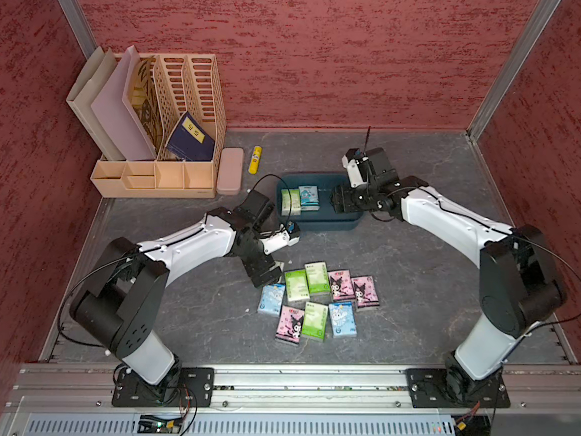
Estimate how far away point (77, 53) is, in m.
0.982
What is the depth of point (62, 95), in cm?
89.4
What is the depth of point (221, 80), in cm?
112.1
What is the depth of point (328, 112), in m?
1.221
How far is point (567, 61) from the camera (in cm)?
87.0
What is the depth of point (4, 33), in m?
0.720
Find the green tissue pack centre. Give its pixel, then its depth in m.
(317, 273), 0.886 m
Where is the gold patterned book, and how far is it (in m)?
(145, 100), 1.031 m
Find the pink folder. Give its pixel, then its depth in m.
(125, 134), 0.988 m
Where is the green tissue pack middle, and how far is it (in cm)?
(297, 287), 86.8 cm
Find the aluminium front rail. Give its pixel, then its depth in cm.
(250, 403), 74.6 cm
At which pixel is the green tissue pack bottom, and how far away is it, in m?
(315, 318), 0.822 m
